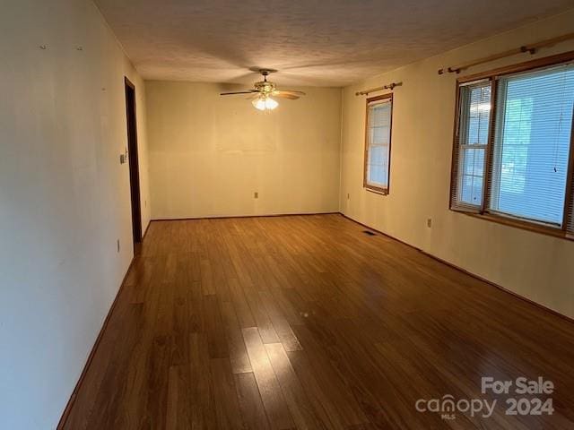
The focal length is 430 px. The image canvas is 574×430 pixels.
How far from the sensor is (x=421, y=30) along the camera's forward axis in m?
3.89

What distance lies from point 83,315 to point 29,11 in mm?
1664

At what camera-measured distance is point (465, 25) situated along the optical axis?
3707mm

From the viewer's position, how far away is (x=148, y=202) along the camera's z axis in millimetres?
7148

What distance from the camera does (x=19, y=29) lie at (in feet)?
5.57

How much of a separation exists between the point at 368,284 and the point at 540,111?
2145 mm

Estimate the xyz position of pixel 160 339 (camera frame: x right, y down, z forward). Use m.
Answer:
(-0.88, 0.87, 2.98)

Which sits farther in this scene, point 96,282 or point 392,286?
point 392,286

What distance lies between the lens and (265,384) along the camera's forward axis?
96.2 inches

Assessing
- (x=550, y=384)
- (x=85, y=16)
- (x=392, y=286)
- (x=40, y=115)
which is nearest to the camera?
(x=40, y=115)

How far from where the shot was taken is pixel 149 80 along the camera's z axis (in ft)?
23.1

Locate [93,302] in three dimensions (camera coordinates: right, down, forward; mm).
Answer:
(-1298, 587, 2871)

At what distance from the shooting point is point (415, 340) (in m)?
2.99

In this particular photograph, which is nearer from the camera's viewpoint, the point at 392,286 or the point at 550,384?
the point at 550,384

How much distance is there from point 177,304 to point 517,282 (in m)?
3.04

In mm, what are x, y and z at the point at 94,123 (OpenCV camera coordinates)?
(-1383, -661, 3074)

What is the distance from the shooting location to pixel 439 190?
197 inches

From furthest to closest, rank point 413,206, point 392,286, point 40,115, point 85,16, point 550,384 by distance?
point 413,206 → point 392,286 → point 85,16 → point 550,384 → point 40,115

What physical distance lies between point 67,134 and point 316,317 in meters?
2.18

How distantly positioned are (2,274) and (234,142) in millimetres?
6288

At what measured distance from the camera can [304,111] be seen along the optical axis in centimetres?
779

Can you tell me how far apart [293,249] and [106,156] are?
274 centimetres

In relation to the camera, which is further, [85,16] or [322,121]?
[322,121]
